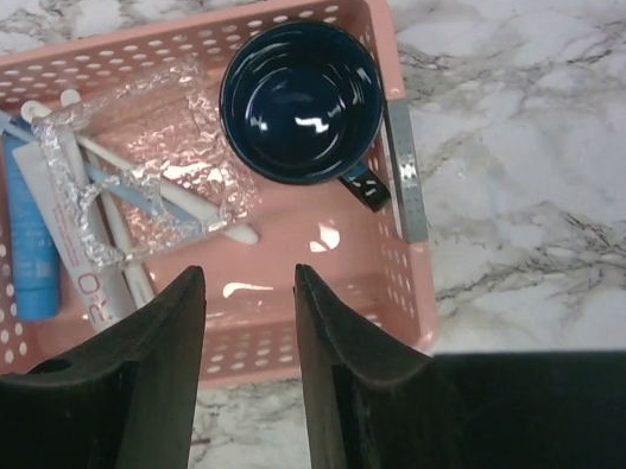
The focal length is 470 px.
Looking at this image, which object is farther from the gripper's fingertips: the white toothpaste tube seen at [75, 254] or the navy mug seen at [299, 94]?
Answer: white toothpaste tube
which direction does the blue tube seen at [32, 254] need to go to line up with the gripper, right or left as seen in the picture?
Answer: right
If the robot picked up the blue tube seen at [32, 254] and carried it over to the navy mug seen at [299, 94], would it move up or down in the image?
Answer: up
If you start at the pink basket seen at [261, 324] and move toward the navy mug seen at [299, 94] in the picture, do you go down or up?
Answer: up
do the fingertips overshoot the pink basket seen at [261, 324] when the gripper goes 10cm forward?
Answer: Yes.
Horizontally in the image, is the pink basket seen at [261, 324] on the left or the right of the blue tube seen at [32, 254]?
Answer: right
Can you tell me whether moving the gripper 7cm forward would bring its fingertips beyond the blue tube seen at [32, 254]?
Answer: No.
